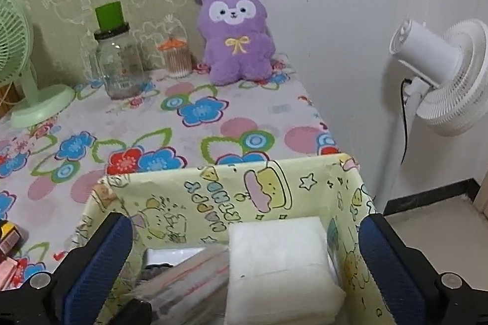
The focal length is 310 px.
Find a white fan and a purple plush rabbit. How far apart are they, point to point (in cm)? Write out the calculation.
White fan: pixel (460, 67), depth ≈ 52.3 cm
Purple plush rabbit: pixel (232, 20), depth ≈ 54.9 cm
Gap in the image plane ≈ 49.0 cm
Depth gap = 54.9 - 52.3 = 2.6 cm
Straight-line distance = sqrt(gap in the image plane^2 + depth gap^2) = sqrt(49.0^2 + 2.6^2) = 49.1 cm
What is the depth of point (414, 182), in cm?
104.8
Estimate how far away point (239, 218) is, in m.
0.239
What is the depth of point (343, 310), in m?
0.195
